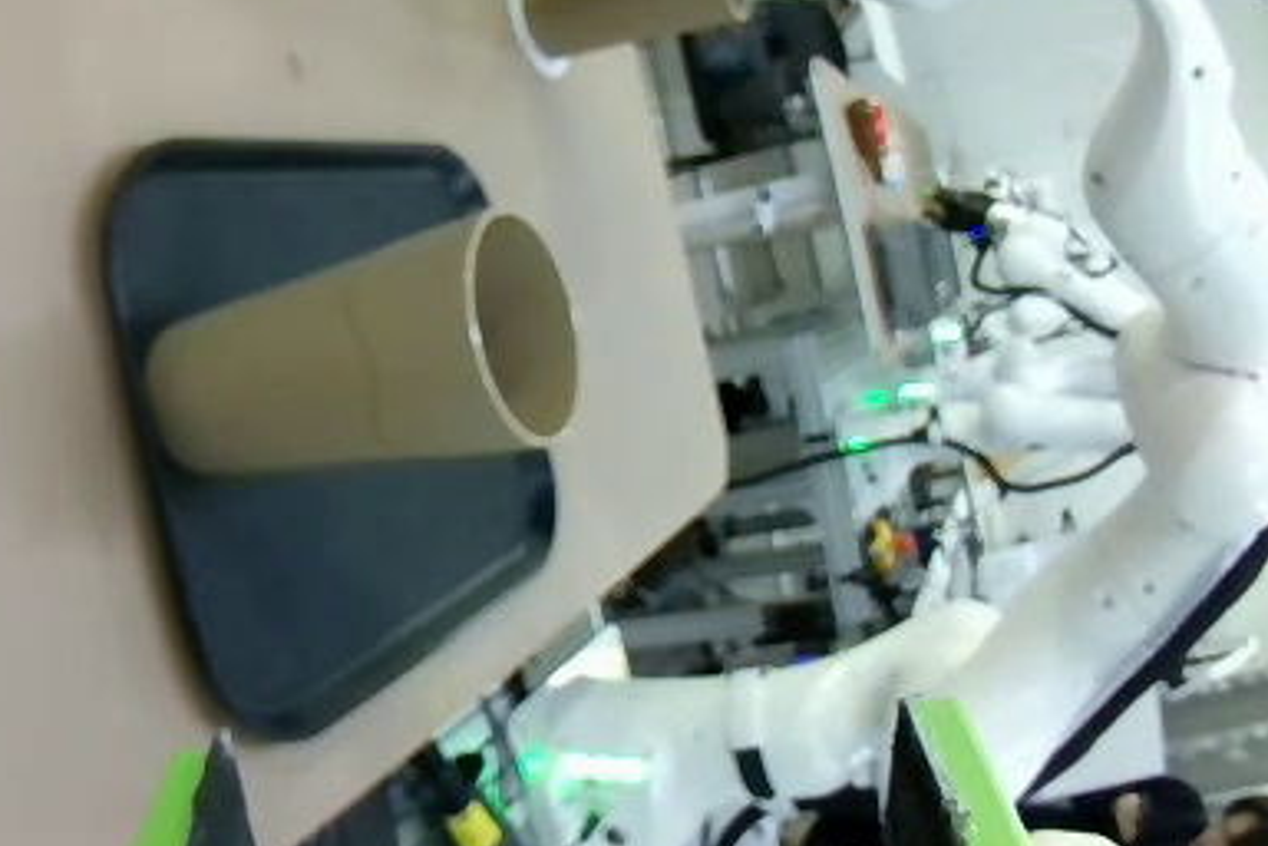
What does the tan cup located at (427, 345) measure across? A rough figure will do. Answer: 3 inches.
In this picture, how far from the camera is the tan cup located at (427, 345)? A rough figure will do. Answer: 15 inches.
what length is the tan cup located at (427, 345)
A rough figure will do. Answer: 7 inches.
